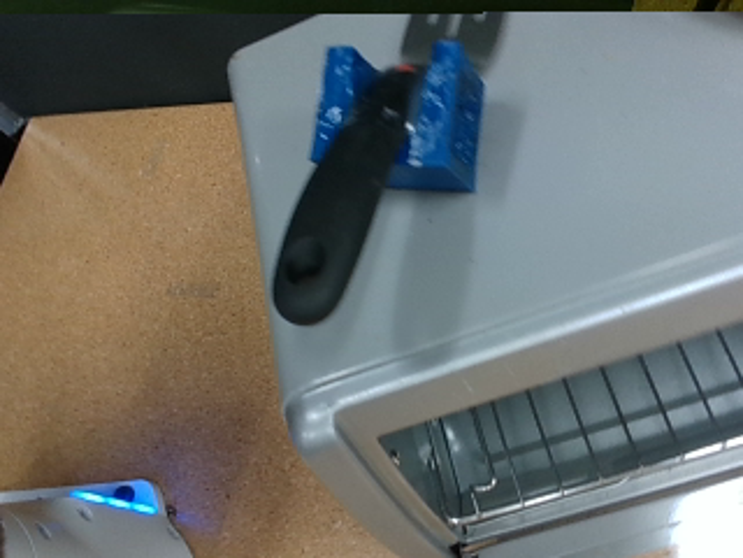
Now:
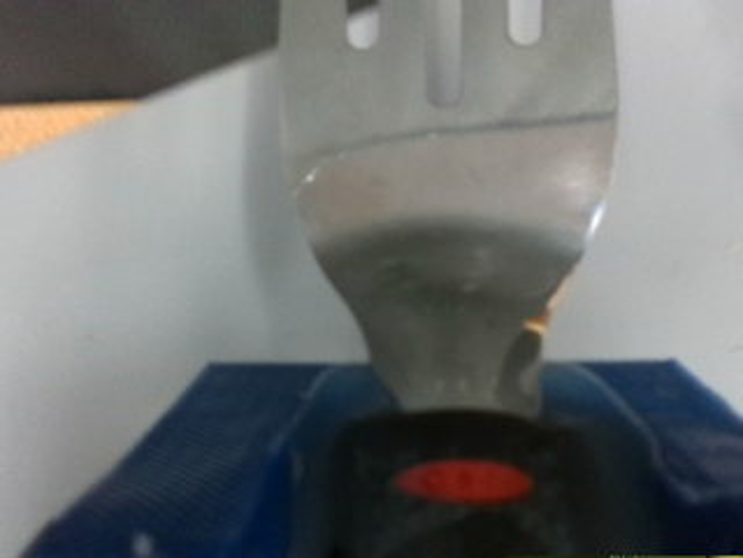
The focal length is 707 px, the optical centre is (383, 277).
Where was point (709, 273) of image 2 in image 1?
[579, 53]
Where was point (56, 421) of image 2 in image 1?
[301, 125]
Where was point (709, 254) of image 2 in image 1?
[580, 46]
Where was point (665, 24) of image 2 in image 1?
out of view
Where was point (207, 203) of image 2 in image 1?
[368, 42]
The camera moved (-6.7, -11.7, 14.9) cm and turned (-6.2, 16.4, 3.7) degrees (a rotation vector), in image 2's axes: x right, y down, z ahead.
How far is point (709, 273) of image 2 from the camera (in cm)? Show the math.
Match in image 1: (579, 53)
Lens distortion: small
Without the rotation = (579, 53) rotated by (6.2, -16.4, -3.7) degrees = (358, -31)
Shift in x = 358 - 709 = -351 px
Pixels from centre = 358 - 383 = -25 px
Depth = (focal length * move right - pixels from centre * move ahead) / shift = (707 * (-6.7) - (-25) * 14.9) / (-351) = (-4736.9 - (-372.5)) / (-351) = -4364.4 / (-351) = 12.4 cm
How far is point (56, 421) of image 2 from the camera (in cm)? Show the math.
Match in image 1: (301, 125)
Lens distortion: small
Without the rotation = (301, 125) rotated by (6.2, -16.4, -3.7) degrees = (62, 39)
Shift in y = 39 - 421 = -382 px
Pixels from centre = 39 - 277 = -238 px
Depth = (focal length * move down - pixels from centre * move ahead) / shift = (707 * (-11.7) - (-238) * 14.9) / (-382) = (-8271.9 - (-3546.2)) / (-382) = -4725.7 / (-382) = 12.4 cm
